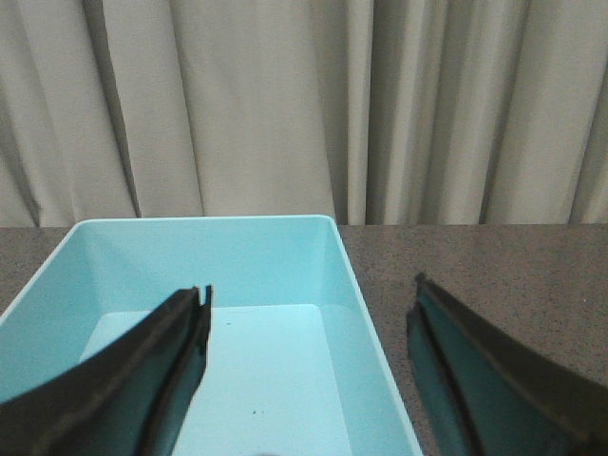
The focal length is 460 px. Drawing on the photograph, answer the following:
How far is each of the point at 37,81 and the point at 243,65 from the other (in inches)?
9.57

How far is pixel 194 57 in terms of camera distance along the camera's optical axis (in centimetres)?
57.3

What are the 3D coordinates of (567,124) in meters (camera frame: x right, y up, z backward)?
(0.354, 0.111, -0.633)

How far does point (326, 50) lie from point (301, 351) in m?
0.37

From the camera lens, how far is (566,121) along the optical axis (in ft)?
2.07

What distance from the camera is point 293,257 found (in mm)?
459

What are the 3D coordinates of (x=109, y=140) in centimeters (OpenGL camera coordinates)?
(-24.3, 8.3, -58.3)

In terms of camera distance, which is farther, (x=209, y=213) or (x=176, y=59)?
(x=209, y=213)

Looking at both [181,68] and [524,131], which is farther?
[524,131]

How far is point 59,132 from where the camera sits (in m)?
0.57

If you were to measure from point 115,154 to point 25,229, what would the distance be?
0.17 m

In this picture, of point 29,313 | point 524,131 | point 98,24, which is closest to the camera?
point 29,313

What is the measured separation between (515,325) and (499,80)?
12.62 inches

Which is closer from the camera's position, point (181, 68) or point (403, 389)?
point (403, 389)

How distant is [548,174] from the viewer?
26.23 inches

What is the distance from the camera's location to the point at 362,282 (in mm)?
536

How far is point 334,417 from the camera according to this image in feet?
1.15

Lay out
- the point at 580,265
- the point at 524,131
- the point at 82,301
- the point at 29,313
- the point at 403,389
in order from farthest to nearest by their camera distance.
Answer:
the point at 524,131 → the point at 580,265 → the point at 82,301 → the point at 403,389 → the point at 29,313

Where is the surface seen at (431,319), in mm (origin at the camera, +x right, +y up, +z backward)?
(27, -24, -101)

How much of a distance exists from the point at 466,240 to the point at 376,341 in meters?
0.40

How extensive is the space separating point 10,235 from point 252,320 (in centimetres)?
38.4

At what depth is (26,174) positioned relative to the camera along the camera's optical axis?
609 mm

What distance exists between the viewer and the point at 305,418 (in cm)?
35.0
